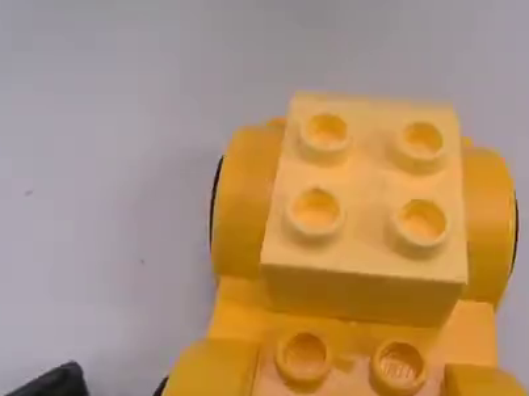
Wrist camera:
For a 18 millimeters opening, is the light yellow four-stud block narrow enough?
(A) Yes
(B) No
B
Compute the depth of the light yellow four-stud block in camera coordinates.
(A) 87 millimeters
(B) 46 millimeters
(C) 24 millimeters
A
